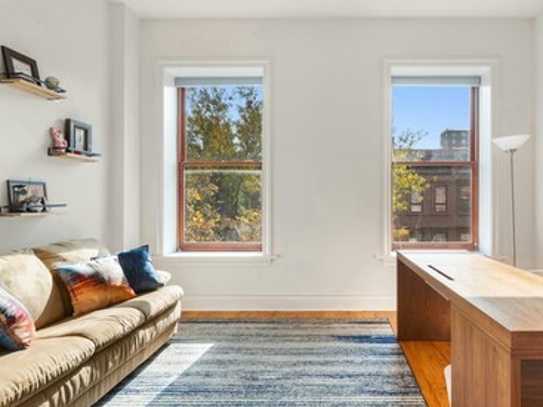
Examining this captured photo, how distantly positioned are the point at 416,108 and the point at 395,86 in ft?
1.06

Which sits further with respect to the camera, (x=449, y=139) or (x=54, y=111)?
(x=449, y=139)

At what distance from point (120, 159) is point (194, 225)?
0.98 meters

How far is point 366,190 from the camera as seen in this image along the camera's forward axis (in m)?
4.05

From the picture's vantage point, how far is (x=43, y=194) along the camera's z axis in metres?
3.25

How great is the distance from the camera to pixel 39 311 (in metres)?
2.60

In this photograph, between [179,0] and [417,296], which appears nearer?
[417,296]

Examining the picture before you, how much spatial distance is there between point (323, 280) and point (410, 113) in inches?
77.1

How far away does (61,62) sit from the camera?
3489 millimetres

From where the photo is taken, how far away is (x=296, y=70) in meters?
4.12

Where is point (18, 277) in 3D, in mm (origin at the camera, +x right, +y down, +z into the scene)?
(-1376, 410, 2566)

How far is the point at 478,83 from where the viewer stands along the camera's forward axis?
4109 mm

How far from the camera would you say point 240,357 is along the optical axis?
119 inches

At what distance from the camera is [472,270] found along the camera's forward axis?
2.14m

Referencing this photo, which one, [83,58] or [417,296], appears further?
[83,58]

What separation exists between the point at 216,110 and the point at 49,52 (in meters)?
1.59

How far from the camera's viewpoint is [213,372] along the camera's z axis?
2780mm

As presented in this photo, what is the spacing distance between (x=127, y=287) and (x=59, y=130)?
1365mm

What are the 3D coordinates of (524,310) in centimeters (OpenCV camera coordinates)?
(84, 35, 129)

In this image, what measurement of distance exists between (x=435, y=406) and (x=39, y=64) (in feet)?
11.2

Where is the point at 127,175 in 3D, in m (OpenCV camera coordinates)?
(-1.31, -0.26, 4.18)
